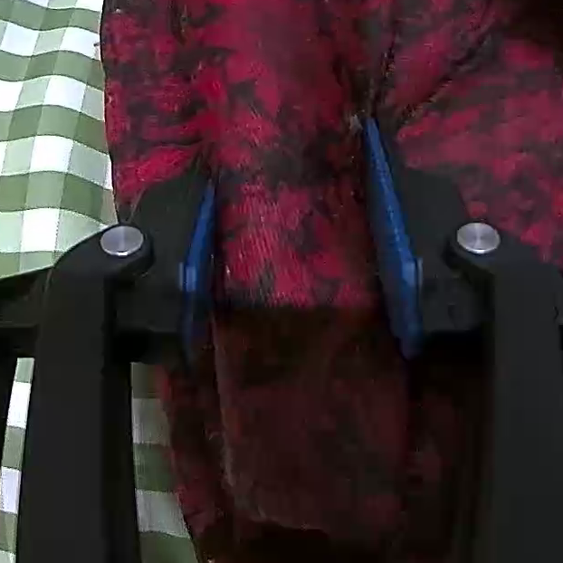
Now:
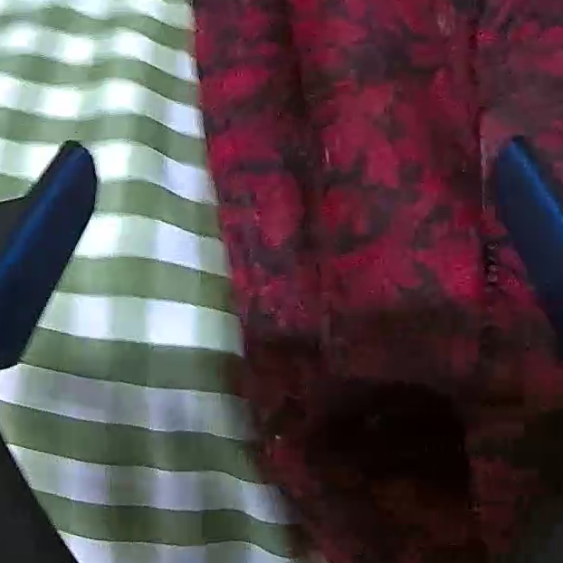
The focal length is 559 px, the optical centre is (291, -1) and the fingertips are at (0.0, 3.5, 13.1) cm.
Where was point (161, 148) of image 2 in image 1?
[92, 213]
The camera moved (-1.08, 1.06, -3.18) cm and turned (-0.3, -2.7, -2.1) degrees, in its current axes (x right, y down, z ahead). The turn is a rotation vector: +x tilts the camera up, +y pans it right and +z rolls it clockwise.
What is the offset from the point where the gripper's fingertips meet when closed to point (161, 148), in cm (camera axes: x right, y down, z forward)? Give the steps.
Same point in image 1: (92, 213)
Lens distortion: too large to triangulate
Depth ~ 20.5 cm
Right of the camera ~ -5.0 cm
Down from the camera ~ 5.7 cm
From the fingertips = (right, down, depth) - fingertips = (-5.0, 5.7, 20.5) - (0.0, 3.5, 13.1) = (-5.0, 2.2, 7.4) cm
Is that point where the fingertips would close? no
